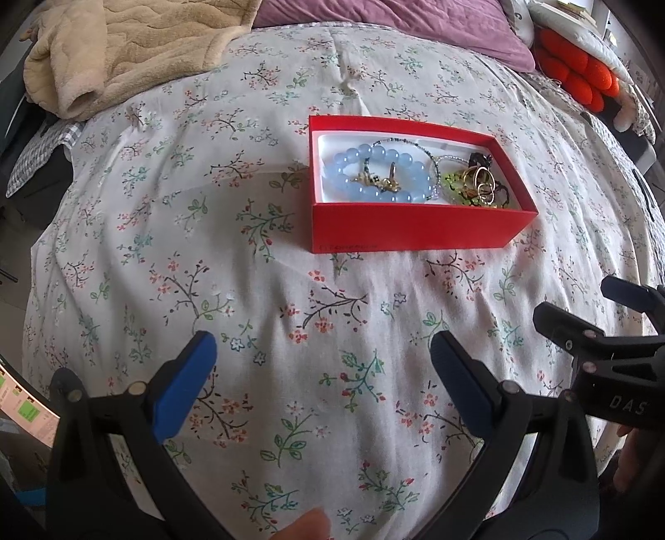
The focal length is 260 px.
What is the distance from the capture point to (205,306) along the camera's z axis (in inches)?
6.64

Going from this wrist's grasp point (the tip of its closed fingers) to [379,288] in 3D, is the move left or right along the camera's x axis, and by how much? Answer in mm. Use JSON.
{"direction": "right", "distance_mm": 41}

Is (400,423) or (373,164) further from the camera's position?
(373,164)

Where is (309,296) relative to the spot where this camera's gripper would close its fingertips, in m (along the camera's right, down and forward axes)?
(-0.009, -0.012, 0.043)

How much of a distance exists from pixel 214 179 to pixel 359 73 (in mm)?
251

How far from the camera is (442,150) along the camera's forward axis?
193mm

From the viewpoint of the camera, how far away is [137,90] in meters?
0.29

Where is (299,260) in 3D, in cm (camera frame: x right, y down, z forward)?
(-1.6, -0.3, 18.4)

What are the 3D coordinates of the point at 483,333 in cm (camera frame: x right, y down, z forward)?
(12.2, 5.3, 16.1)

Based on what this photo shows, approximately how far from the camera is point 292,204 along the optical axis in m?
0.20

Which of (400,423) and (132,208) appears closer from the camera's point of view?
(400,423)

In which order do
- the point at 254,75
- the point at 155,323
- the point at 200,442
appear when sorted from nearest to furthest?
the point at 200,442, the point at 155,323, the point at 254,75

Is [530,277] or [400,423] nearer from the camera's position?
[400,423]

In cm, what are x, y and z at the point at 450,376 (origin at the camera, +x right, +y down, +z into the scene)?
(5.1, 4.5, 8.5)

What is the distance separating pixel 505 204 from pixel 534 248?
74mm

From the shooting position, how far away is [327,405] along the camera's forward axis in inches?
5.49

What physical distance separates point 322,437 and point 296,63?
16.81 inches

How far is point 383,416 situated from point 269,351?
0.09m

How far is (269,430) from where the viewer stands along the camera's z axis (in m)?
0.13

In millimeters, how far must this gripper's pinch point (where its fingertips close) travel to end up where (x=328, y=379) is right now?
41

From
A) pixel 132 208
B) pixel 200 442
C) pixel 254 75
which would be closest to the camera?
pixel 200 442

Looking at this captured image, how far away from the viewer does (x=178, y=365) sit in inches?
3.06

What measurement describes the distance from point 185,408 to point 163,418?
0.048 feet

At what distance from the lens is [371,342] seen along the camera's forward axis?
0.533ft

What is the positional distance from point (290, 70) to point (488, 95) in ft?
1.09

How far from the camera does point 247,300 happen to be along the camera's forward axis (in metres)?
0.17

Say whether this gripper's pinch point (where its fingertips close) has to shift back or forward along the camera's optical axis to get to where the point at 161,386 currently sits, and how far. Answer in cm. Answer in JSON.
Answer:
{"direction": "back", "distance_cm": 6.5}
